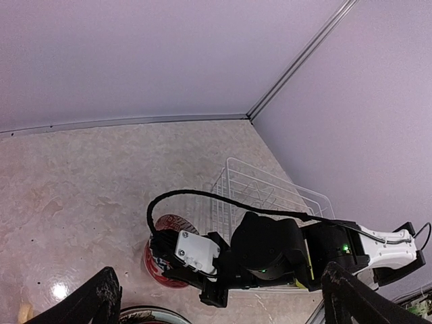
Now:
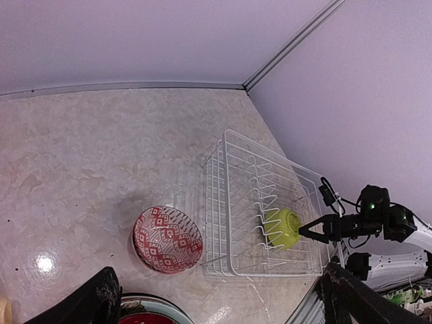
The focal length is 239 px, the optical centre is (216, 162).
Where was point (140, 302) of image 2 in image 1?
[151, 313]
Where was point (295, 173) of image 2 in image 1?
[301, 196]
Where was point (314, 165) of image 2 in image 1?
[318, 186]
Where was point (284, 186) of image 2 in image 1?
[289, 208]
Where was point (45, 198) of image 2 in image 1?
[66, 222]
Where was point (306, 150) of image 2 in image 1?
[309, 173]
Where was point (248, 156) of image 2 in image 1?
[252, 181]
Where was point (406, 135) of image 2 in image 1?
[404, 148]
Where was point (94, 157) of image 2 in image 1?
[109, 186]
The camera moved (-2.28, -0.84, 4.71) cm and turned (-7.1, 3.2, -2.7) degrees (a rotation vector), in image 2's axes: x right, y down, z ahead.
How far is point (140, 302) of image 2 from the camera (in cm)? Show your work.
Same point in image 1: (151, 313)
Lens distortion: too large to triangulate
Estimated depth ≈ 28.9 cm
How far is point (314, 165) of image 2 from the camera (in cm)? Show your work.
Same point in image 1: (318, 186)
Lens distortion: too large to triangulate
Estimated depth ≈ 85.4 cm
